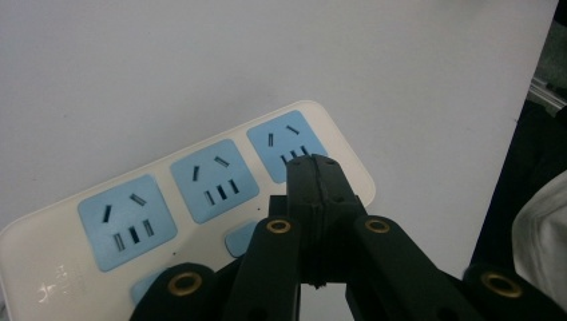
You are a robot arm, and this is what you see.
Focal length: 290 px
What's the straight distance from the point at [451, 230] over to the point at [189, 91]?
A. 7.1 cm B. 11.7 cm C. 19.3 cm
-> C. 19.3 cm
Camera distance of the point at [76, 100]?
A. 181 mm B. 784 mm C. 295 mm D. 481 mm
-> A. 181 mm
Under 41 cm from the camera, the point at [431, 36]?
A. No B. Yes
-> B. Yes
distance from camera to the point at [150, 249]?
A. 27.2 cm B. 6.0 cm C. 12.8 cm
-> C. 12.8 cm
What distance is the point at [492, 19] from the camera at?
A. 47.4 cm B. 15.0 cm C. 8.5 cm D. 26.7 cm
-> D. 26.7 cm
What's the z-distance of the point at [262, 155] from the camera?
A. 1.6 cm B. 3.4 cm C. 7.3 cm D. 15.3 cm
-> D. 15.3 cm
